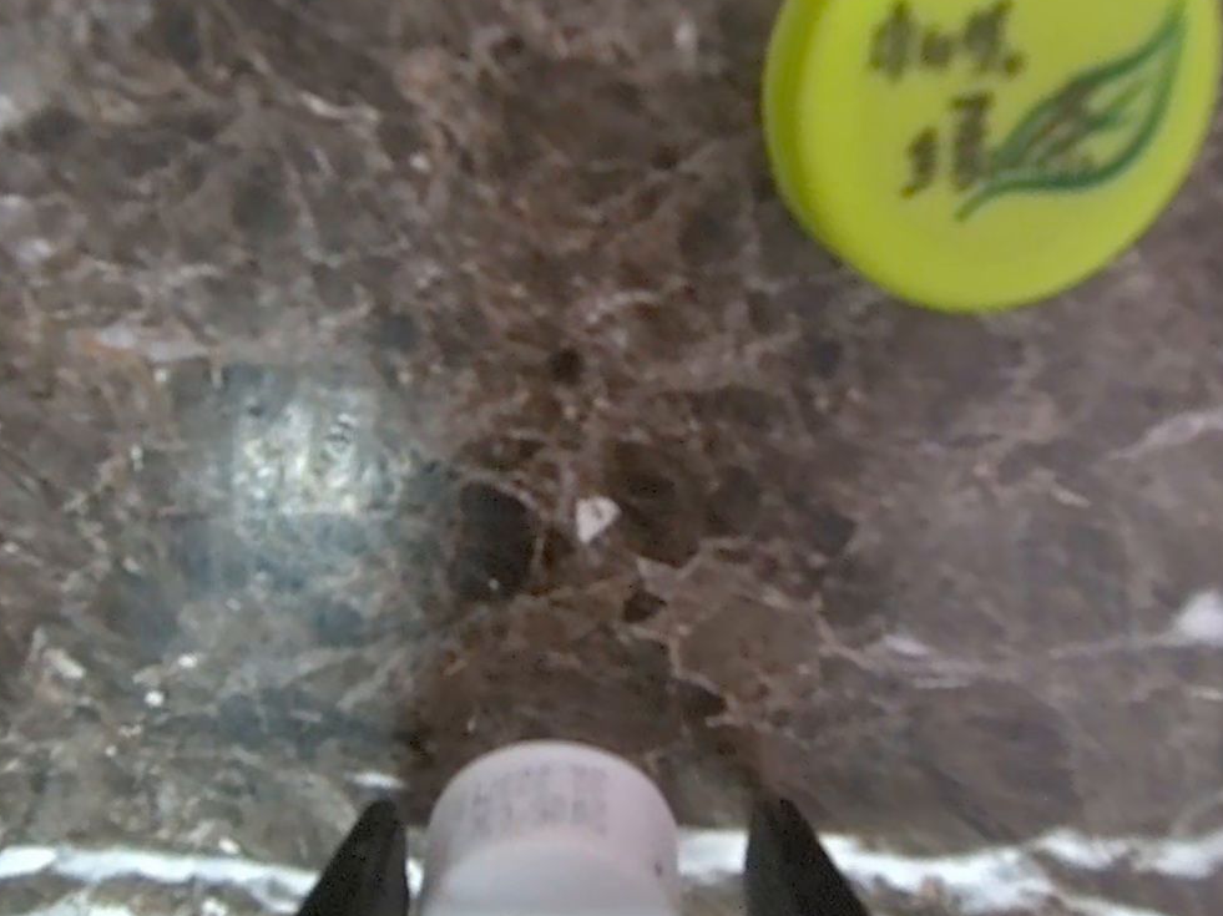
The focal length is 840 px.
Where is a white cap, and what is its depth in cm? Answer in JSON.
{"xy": [550, 866], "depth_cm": 8.7}
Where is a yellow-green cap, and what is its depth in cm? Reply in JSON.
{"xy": [991, 67], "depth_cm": 5.9}
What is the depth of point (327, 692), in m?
0.10
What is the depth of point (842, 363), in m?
0.08
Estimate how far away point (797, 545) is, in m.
0.09
